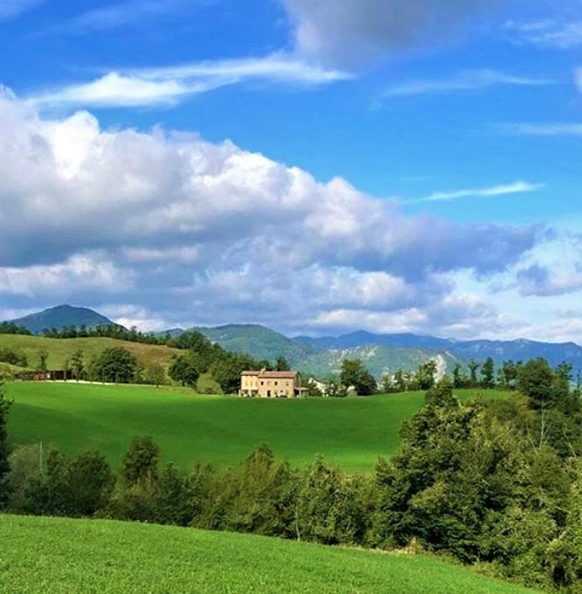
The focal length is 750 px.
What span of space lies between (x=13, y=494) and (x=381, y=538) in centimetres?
2576

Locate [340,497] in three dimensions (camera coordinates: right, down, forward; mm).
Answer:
(3690, 15138, 56306)

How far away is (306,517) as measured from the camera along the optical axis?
181 feet

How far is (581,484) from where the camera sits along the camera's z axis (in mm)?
58351

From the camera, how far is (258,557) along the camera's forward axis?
2386 centimetres

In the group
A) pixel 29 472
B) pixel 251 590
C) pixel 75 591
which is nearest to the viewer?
pixel 75 591

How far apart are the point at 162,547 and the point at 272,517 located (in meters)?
34.2

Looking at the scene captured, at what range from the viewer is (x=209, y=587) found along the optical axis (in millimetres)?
16474

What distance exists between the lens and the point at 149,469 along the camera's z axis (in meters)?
57.9

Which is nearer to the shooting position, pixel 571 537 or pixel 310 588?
pixel 310 588

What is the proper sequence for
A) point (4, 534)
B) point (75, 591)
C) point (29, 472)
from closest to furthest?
1. point (75, 591)
2. point (4, 534)
3. point (29, 472)

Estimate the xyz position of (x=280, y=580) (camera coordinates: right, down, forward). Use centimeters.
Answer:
(-26, 740, 1936)

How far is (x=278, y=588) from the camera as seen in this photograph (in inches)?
701

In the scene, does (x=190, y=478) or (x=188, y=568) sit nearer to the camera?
(x=188, y=568)

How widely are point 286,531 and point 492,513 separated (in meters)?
15.0

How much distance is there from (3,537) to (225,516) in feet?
117

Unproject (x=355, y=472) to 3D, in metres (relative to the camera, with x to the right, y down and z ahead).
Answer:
(5.91, 16.15, 68.71)

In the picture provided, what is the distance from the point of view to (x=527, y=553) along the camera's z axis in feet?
167

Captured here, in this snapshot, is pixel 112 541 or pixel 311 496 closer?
pixel 112 541

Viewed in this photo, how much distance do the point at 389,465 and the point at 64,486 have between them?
23367 mm

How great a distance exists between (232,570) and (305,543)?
51.2 feet

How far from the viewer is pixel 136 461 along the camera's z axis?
191ft

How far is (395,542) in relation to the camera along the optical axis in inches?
2109
